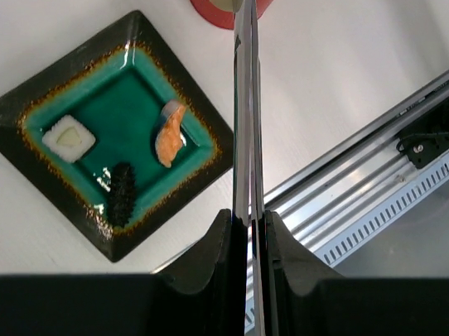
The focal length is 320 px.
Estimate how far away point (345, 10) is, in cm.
44.4
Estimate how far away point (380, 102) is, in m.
0.476
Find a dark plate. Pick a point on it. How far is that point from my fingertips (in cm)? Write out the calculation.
Where the fingertips would meet: at (253, 218), depth: about 14.9 cm
Dark plate: at (115, 83), depth: about 36.2 cm
Ahead = object depth - fingertip depth = 36.2 - 14.9 = 21.3 cm
Right of the fingertips: about -15.8 cm
Down from the fingertips: about -12.5 cm
Straight-line distance = sqrt(ahead^2 + right^2 + down^2) = sqrt(21.3^2 + (-15.8)^2 + (-12.5)^2) = 29.3 cm
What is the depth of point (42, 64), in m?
0.349
